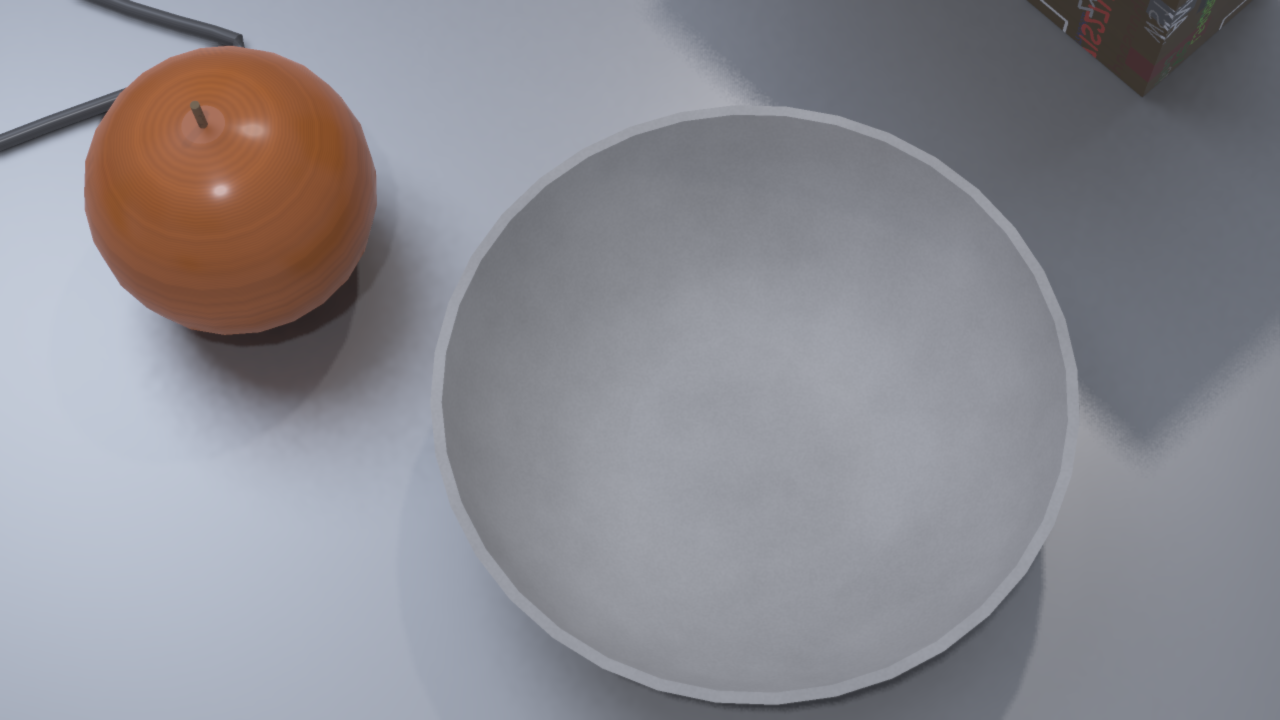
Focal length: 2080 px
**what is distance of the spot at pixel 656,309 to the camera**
598 mm.

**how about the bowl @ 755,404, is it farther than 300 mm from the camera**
Yes.

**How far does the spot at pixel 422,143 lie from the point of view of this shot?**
629 mm.

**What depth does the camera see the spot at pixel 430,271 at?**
612 mm.

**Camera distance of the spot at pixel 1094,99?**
629 mm.

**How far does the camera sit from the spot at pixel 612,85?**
636 mm.

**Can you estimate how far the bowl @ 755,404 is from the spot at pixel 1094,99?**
145 mm.

